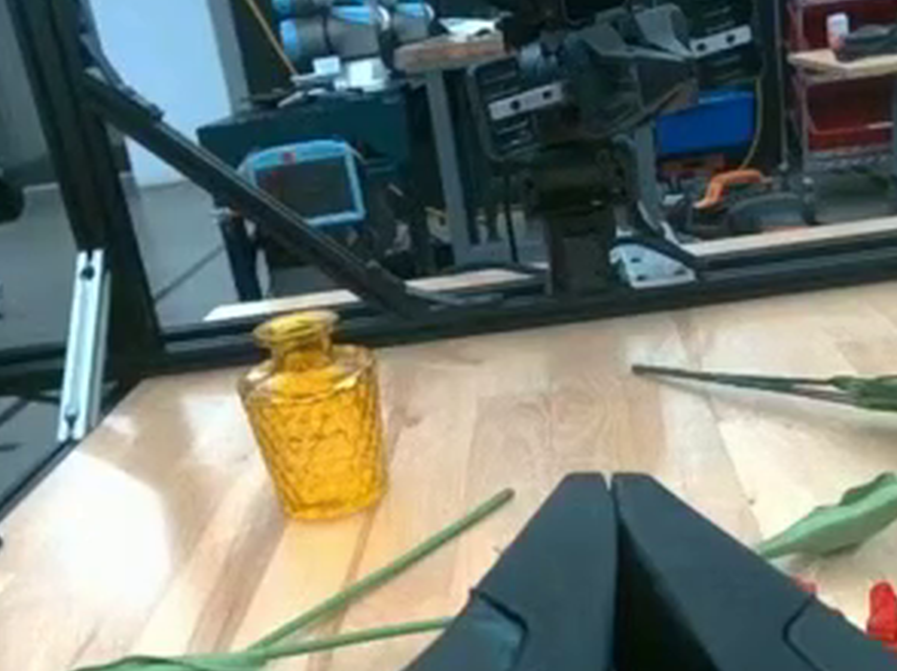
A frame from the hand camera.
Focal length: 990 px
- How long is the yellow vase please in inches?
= 4.3
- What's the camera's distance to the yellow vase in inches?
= 19.4
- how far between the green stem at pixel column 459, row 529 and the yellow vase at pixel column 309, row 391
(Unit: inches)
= 4.0
